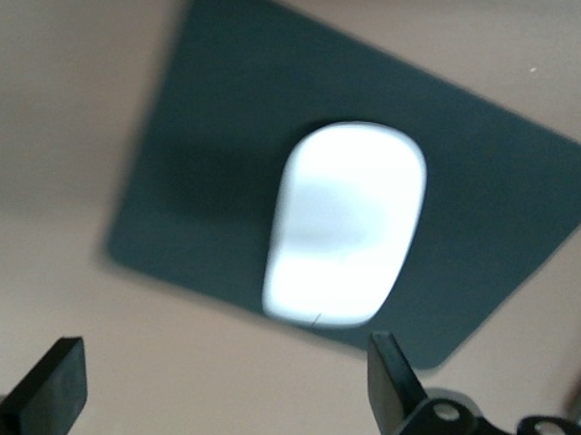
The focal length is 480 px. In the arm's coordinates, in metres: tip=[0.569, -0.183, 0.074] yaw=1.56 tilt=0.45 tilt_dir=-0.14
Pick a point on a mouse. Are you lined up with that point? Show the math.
Mouse: pixel (346, 223)
Spot straight below the gripper: (248, 203)
Offset right in the picture ≈ 0.047 m
Offset up in the picture ≈ 0.001 m
Picture right, in the arm's axes = (cos(yaw), sin(yaw)) = (cos(1.56), sin(1.56)) = (0.011, 1.000)
Picture up, in the arm's axes = (-sin(yaw), cos(yaw)) = (-1.000, 0.011)
Move = offset right × picture right + offset up × picture up = 0.047 × (0.011, 1.000) + 0.001 × (-1.000, 0.011) = (0.000, 0.047) m
New position = tip + move = (0.569, -0.183) + (0.000, 0.047) = (0.569, -0.136) m
Length of the move = √(0.000² + 0.047²) = 0.047 m
Lined up (within 0.02 m)? 0.047 ≥ 0.02, so no
